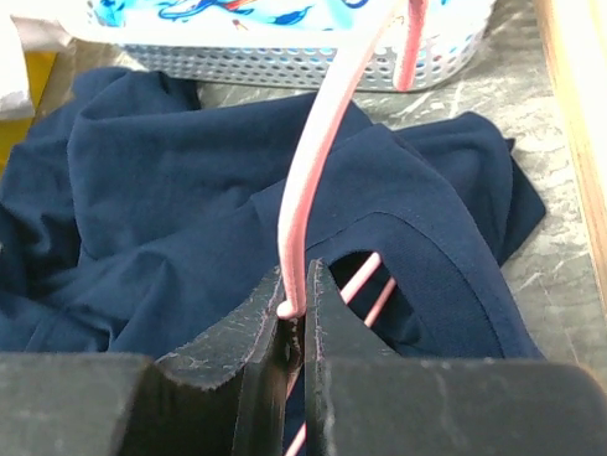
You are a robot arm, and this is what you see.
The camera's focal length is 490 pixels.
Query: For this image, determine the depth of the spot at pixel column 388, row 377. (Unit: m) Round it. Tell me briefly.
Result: Close to 0.03 m.
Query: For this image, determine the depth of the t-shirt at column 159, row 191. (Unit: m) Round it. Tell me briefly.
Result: Approximately 0.34 m.
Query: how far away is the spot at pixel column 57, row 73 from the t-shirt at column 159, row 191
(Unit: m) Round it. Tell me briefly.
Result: Roughly 0.26 m in a straight line.
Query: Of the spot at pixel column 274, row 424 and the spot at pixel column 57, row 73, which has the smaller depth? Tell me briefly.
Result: The spot at pixel column 274, row 424, it seems.
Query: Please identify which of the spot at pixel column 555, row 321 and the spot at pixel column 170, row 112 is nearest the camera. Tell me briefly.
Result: The spot at pixel column 555, row 321 is the nearer one.
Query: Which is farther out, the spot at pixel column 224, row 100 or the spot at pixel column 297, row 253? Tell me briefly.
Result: The spot at pixel column 224, row 100 is deeper.
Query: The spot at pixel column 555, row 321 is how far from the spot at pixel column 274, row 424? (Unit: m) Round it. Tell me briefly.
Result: Roughly 0.23 m in a straight line.
